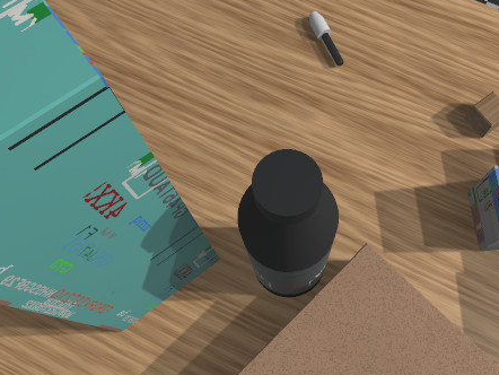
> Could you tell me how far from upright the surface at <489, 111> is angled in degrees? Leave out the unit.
89
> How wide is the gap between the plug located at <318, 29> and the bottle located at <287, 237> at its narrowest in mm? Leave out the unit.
137
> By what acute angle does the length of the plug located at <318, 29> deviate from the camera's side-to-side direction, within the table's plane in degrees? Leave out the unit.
66
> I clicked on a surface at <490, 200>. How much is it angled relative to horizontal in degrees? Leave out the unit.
90
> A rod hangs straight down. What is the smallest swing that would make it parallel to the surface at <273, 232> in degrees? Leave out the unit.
22
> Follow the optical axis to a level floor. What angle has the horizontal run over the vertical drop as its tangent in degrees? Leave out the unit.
21
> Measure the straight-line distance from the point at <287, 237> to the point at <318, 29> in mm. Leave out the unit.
240
